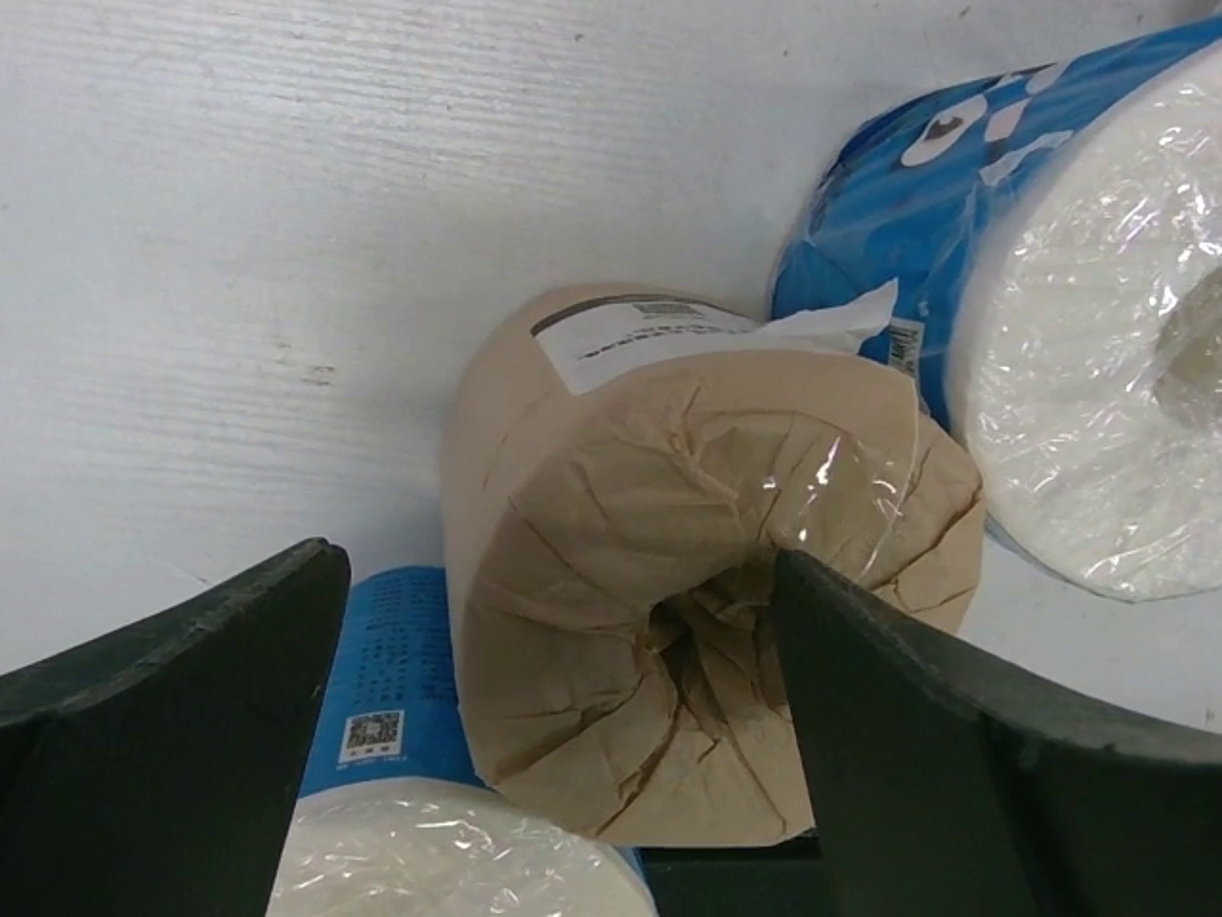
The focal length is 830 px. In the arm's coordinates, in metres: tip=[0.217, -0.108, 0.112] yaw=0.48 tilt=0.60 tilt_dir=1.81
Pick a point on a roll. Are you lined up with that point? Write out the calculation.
Roll: at (663, 447)
Spot straight below the gripper: (555, 562)
Offset right in the image ≈ 0.017 m
Offset up in the image ≈ 0.024 m
Image right, in the arm's axes = (cos(yaw), sin(yaw)) = (cos(0.48), sin(0.48)) = (0.887, 0.462)
Image up, in the arm's axes = (-sin(yaw), cos(yaw)) = (-0.462, 0.887)
Move = offset right × image right + offset up × image up = 0.017 × (0.887, 0.462) + 0.024 × (-0.462, 0.887) = (0.004, 0.029) m
New position = tip + move = (0.217, -0.108) + (0.004, 0.029) = (0.221, -0.079) m
Length of the move = √(0.004² + 0.029²) = 0.029 m
Lined up (within 0.02 m)? 0.029 ≥ 0.02, so no
